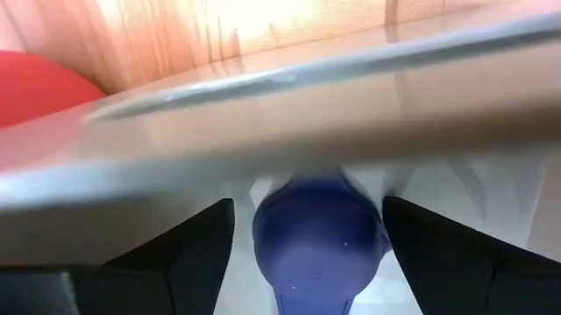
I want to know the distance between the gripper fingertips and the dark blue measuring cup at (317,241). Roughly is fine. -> ~2cm.
